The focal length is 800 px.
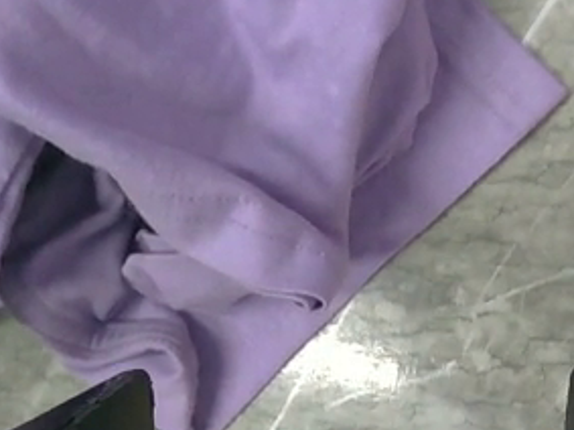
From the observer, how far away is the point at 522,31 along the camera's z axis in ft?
0.770

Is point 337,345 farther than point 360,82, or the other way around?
point 337,345

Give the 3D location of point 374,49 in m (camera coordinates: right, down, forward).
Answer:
(0.022, -0.041, 0.201)

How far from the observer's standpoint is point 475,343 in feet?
0.794

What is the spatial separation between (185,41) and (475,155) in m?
0.090

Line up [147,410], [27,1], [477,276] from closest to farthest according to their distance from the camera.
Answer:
[147,410] → [27,1] → [477,276]

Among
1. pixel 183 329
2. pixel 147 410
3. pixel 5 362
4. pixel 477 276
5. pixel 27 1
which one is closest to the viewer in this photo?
pixel 147 410

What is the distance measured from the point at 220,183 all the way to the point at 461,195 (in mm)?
81

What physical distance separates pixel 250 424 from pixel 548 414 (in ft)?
0.330

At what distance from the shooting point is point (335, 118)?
0.210 metres

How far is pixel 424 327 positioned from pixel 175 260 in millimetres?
79

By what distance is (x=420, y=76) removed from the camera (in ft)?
0.750

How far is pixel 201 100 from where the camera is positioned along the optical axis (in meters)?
0.217

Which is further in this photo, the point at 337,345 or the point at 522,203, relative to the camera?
the point at 337,345

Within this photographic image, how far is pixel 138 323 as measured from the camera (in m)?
0.267

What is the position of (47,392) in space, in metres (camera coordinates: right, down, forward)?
(-0.088, 0.066, 0.301)

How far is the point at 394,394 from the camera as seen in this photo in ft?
0.828

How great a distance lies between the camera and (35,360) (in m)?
0.303

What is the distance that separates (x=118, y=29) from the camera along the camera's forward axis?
0.204m

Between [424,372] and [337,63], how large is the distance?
10.3 centimetres

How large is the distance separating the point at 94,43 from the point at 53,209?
2.84 inches

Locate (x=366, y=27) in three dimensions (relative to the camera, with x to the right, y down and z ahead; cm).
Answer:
(2.0, -4.6, 20.0)

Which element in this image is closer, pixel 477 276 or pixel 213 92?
pixel 213 92
